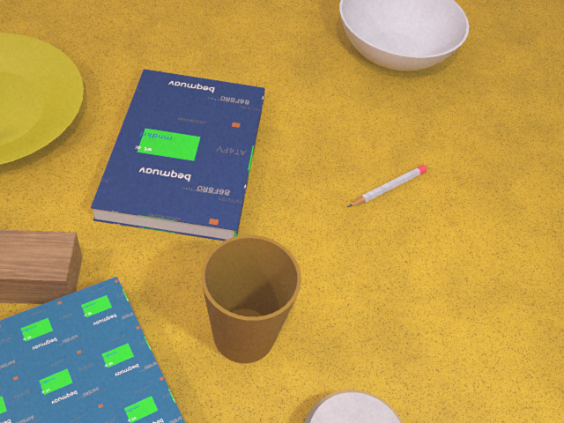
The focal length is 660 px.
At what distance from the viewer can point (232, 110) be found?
738mm

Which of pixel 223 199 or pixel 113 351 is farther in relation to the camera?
pixel 223 199

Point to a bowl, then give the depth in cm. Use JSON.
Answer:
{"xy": [404, 31], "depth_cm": 88.8}

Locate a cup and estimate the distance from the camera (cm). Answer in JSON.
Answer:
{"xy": [250, 292], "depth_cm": 58.7}

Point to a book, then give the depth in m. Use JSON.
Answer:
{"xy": [181, 157], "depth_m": 0.688}

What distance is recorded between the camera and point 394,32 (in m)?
0.89

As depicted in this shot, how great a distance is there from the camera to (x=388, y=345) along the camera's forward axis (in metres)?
0.60

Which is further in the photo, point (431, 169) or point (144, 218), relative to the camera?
point (431, 169)

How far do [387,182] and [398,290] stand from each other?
130 mm

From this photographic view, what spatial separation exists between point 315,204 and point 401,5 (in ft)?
1.17

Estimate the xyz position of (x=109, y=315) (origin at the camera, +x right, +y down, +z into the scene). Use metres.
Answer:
(-0.145, 0.088, 0.557)

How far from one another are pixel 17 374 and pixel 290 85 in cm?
45.9

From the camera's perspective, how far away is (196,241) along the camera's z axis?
650 mm

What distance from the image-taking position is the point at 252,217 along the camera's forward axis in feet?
2.22

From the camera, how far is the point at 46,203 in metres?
0.66

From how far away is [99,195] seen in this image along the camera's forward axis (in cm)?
64.6

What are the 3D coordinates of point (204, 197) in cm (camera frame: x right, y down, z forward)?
(-7.8, -1.4, 65.8)

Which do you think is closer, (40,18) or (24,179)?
(24,179)

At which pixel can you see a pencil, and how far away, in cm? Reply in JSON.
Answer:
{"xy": [389, 185], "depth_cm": 71.0}

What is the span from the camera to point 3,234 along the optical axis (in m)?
0.58

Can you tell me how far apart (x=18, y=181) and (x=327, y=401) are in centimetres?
38.4
